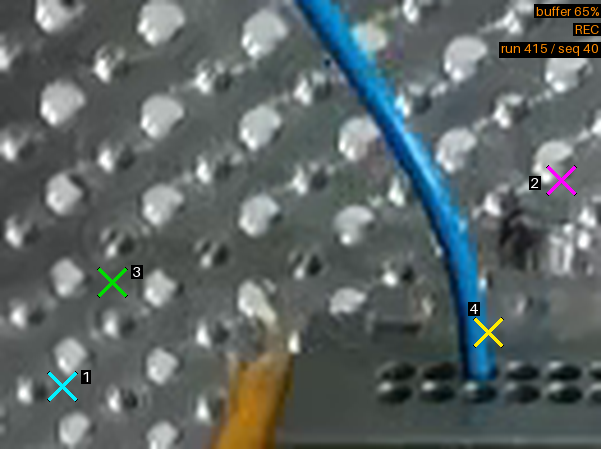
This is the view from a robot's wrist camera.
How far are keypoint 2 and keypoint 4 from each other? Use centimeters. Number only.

15.8

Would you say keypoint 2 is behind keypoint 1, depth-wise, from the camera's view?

no

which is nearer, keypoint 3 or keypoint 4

keypoint 4

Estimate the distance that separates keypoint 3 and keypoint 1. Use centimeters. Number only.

3.1

